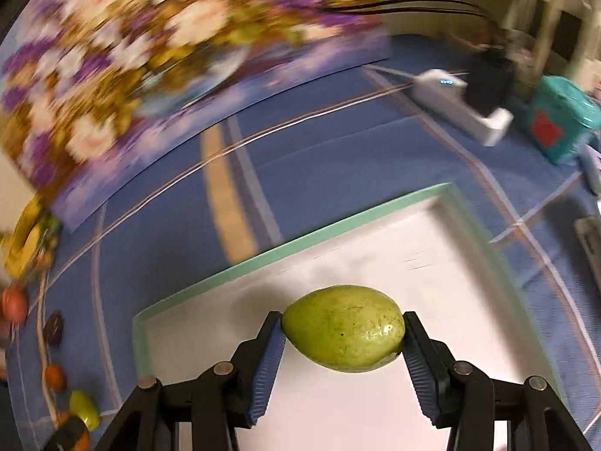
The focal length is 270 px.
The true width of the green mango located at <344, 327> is 1.4 inches.
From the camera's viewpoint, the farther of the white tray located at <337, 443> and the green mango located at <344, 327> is the white tray.
